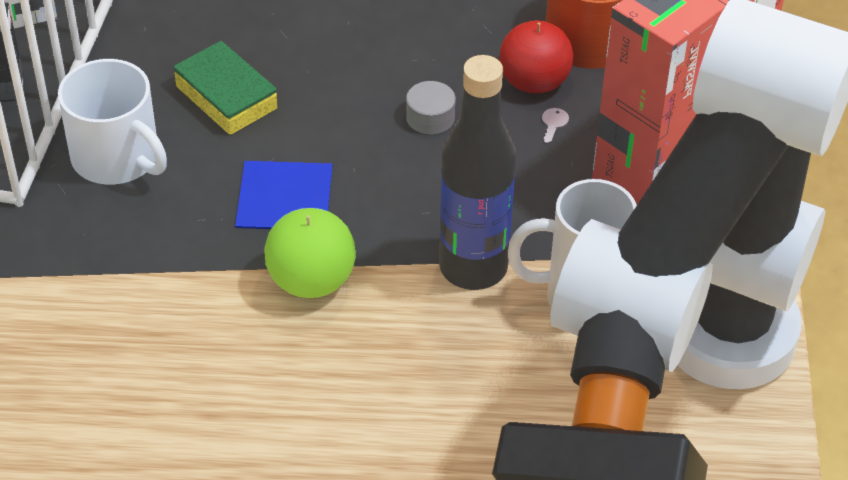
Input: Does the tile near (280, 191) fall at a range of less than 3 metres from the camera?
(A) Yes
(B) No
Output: A
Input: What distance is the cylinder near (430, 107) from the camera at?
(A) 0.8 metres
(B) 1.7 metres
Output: B
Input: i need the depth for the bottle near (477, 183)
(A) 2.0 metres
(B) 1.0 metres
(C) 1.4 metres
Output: C
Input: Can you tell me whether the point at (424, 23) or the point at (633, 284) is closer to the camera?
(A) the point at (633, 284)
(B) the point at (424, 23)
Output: A
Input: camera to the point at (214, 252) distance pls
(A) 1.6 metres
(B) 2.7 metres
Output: A
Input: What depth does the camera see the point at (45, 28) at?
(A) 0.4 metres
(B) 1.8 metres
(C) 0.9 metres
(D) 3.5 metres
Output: B
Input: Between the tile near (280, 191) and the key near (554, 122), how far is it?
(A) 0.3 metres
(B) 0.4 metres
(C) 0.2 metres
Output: A
